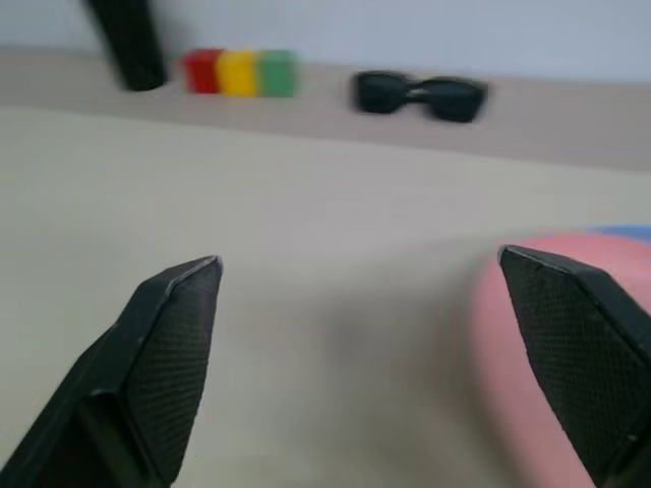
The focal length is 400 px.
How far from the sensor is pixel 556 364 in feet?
0.25

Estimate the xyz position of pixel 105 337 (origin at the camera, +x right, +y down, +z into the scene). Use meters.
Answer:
(-0.035, 0.015, 0.063)

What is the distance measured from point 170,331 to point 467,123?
1.339ft

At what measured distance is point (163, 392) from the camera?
66mm

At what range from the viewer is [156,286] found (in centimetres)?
7.3

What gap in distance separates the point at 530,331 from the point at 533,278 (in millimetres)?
12

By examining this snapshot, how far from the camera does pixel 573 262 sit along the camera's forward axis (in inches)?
3.20

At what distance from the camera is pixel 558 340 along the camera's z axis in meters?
0.08

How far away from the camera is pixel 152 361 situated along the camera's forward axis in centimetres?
6.3

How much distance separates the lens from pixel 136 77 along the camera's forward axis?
0.48m

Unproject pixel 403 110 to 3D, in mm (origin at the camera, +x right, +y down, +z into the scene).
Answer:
(88, -147, 438)

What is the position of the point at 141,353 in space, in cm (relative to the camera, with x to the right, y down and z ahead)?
(-2.8, 1.7, 6.1)

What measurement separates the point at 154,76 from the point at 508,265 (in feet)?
1.73

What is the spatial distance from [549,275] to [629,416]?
2.9cm

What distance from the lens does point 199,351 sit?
0.08 meters

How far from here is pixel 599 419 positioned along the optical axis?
66 mm
